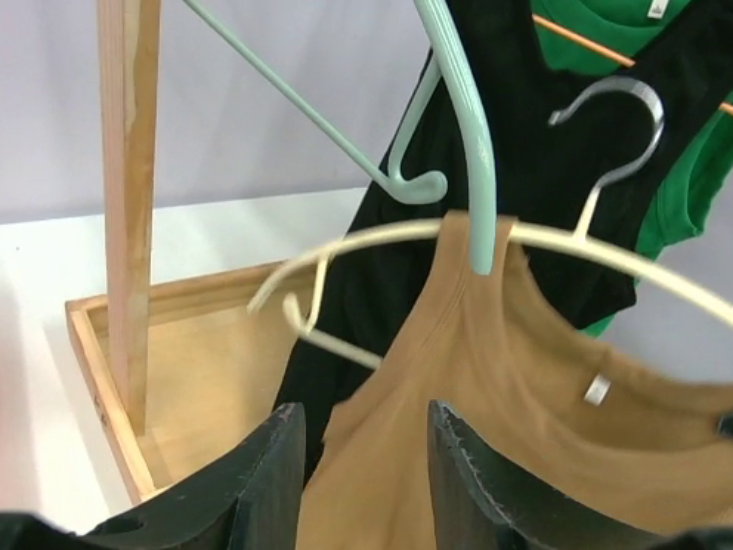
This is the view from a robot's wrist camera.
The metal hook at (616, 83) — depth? Approximately 44.4cm.
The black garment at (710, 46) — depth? Approximately 41.3cm.
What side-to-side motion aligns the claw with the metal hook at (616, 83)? Right by 19.4cm.
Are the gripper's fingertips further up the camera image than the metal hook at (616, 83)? No.
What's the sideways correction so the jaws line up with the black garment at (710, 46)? Right by 24.8cm.
